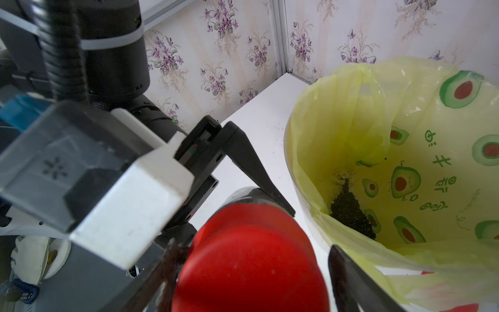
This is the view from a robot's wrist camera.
Operator: right of the claw: the yellow bag at pixel (394, 125)?
Robot: yep
Operator: Would the gripper still be short of the yellow bag at pixel (394, 125) after advancing 0.5 m in the direction it points?
Robot: nope
Operator: At what distance from the camera does the red lid at pixel (250, 269) appear in metres?
Robot: 0.066
